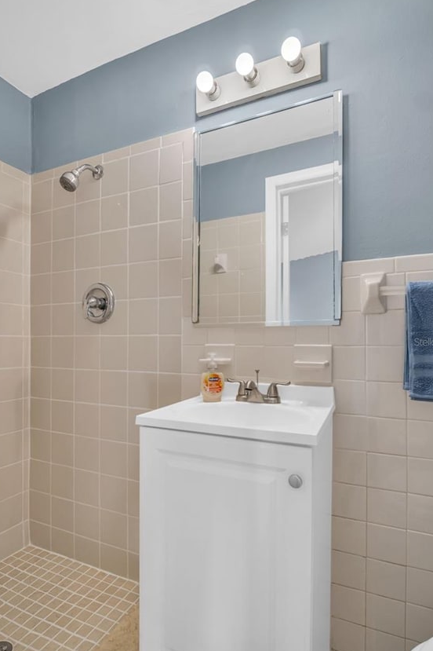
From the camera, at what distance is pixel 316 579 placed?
0.98 meters

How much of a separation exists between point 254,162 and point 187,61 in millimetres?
561

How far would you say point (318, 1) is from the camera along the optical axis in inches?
56.1

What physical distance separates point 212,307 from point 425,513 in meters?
1.01

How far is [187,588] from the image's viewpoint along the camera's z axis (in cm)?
105

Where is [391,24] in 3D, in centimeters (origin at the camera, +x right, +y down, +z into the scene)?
(57, -98, 132)

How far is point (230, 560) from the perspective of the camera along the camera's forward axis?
998mm

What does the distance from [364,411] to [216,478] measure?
58 centimetres

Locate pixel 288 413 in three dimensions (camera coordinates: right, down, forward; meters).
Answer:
(0.24, 0.30, 1.30)

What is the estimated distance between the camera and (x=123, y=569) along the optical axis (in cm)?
167

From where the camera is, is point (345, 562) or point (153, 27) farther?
point (153, 27)

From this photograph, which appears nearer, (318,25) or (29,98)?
(318,25)

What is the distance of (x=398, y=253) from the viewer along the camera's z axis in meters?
1.27

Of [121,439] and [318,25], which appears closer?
[318,25]

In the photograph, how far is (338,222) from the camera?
1.35 m

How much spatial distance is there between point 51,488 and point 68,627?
0.67 metres

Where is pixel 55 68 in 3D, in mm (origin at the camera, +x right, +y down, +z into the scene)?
(-764, -1210, 1868)

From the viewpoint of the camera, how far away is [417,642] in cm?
119

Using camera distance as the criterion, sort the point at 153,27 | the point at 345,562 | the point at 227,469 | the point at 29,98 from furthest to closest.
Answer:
the point at 29,98
the point at 153,27
the point at 345,562
the point at 227,469

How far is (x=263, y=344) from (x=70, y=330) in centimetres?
97

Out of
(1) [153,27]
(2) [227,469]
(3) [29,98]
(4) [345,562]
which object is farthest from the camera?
(3) [29,98]

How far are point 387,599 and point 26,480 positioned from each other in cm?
170

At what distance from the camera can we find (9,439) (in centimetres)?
187
